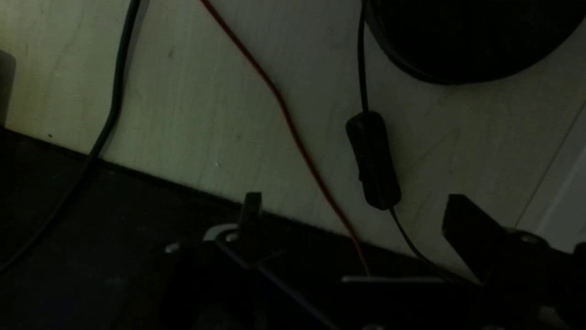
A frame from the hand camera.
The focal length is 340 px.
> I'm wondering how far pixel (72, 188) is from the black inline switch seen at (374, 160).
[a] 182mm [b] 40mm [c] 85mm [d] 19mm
a
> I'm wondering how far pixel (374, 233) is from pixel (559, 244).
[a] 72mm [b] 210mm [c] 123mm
c
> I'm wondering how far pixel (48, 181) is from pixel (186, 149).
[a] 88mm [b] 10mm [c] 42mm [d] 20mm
a
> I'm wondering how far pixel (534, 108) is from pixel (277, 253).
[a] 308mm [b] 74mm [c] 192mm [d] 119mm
c
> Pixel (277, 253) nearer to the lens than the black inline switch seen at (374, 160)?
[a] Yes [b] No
a
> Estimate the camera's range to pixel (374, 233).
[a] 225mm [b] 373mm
a
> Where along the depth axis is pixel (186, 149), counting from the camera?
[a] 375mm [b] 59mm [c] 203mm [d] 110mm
c
